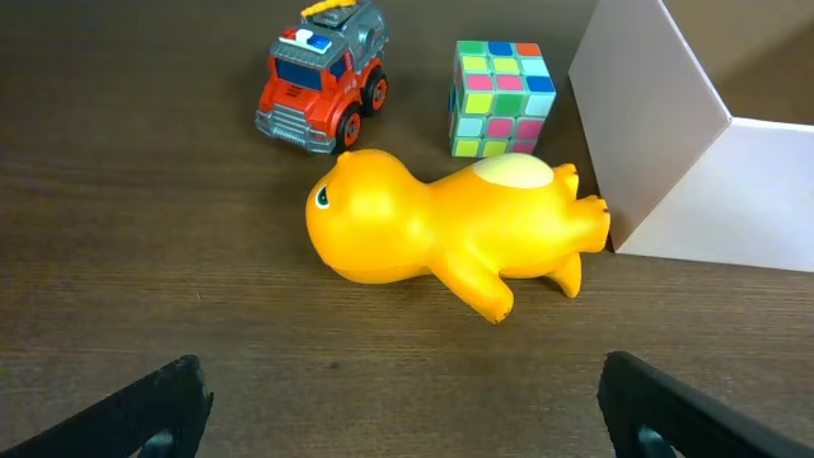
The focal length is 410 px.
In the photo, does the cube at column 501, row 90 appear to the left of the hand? No
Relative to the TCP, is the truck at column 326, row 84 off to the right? No
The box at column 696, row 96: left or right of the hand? Going by the photo, right.
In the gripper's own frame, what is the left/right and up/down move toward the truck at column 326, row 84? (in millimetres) Go 49mm to the left and 42mm up.
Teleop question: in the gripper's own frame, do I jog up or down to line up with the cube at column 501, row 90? Move the gripper up.
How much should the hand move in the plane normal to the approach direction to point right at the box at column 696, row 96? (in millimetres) Go 133mm to the right and 45mm up.
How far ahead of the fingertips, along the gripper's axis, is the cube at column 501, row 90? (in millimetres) About 187mm.
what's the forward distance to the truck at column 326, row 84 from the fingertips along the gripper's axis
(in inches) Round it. Close to 7in.
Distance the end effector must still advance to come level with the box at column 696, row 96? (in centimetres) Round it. Around 13cm to go.
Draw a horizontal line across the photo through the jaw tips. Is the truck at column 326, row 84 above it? Yes.
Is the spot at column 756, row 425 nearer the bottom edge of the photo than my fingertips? Yes.
